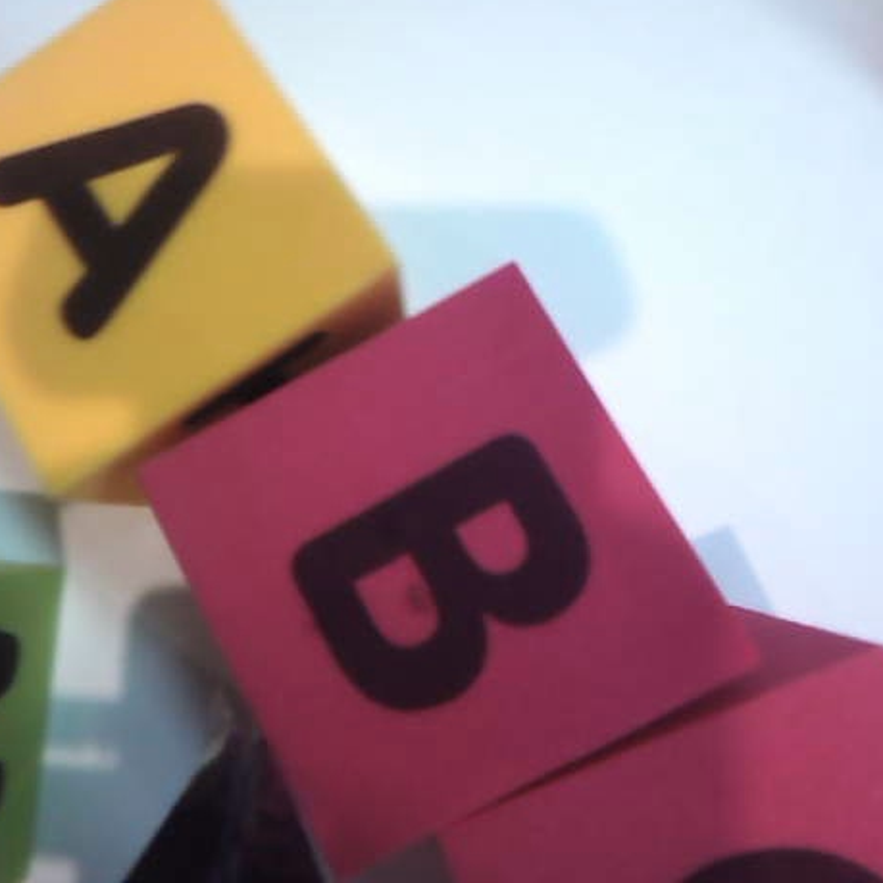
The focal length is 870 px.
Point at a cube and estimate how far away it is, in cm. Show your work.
Location: (453, 593)
Edges: (333, 363), (550, 772)
Span in the image = √((550 − 333)² + (772 − 363)²) = 463 px
True span ≈ 4.8 cm
Depth = focal length × true span ÷ span in the image = 870 × 4.8 ÷ 463 = 9.0 cm
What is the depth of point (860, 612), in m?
0.137
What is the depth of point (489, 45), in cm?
15.7
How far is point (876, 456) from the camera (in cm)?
14.0
